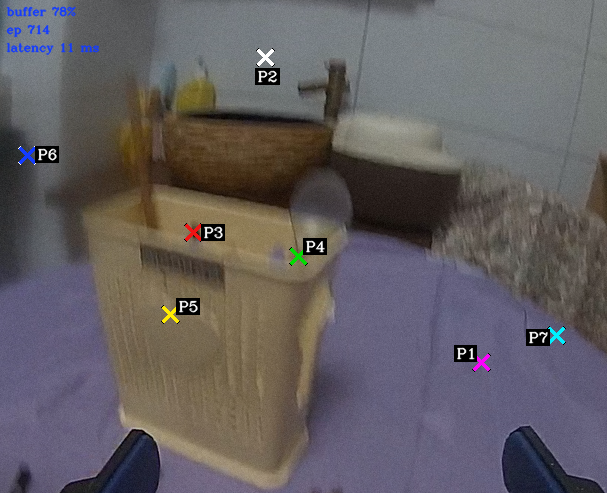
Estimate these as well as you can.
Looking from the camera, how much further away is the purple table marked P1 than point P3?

about 0.114 metres

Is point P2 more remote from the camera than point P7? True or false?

true

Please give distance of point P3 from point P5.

about 0.074 metres

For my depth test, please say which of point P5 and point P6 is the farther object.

point P6

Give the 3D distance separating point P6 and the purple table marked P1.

about 1.019 metres

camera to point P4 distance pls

about 0.264 metres

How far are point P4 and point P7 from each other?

about 0.367 metres

